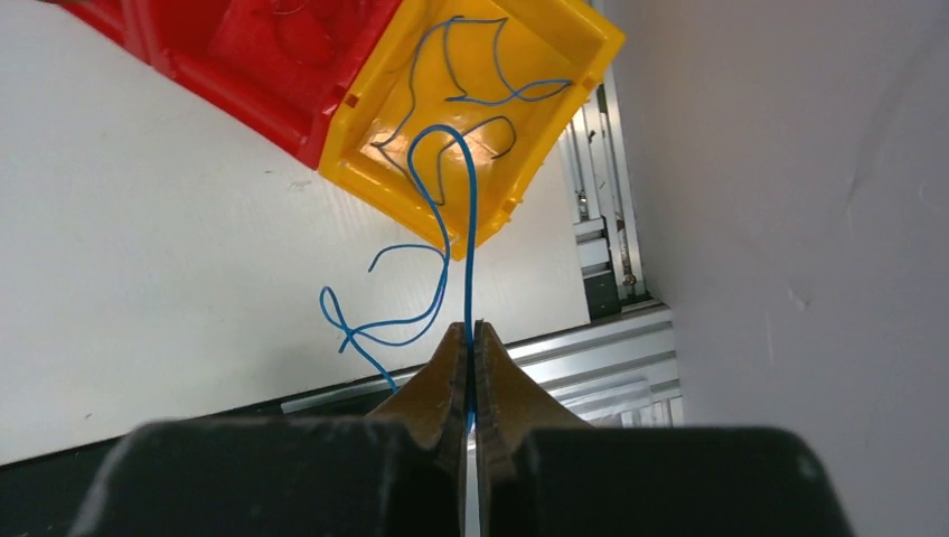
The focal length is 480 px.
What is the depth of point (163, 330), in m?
0.393
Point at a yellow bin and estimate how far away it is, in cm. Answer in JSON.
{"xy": [466, 53], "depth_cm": 35.2}
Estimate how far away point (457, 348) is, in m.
0.116
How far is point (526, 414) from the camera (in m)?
0.079
